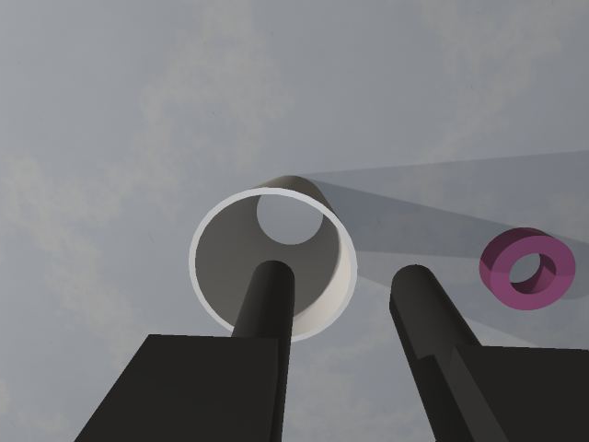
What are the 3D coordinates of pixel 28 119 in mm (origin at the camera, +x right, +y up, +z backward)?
(-193, 74, -261)

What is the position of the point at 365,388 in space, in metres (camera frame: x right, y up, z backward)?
(0.062, -0.146, -0.308)

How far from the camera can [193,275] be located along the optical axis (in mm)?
170

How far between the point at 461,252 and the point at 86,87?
0.297 m

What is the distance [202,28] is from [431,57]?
0.152 metres

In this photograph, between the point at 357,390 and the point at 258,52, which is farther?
the point at 357,390

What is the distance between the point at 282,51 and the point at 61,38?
0.150 m

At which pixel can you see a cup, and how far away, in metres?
[280,238], 0.269 metres

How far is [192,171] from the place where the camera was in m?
0.263

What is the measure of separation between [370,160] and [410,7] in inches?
3.88

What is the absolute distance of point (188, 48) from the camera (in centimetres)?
23.9

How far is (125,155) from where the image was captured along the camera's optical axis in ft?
0.864

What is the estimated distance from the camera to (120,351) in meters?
0.314

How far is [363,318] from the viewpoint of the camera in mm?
288

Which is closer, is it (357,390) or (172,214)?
(172,214)

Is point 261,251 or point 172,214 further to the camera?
point 172,214

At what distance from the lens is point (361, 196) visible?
10.23 inches

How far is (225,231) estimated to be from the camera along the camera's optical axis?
0.202 m
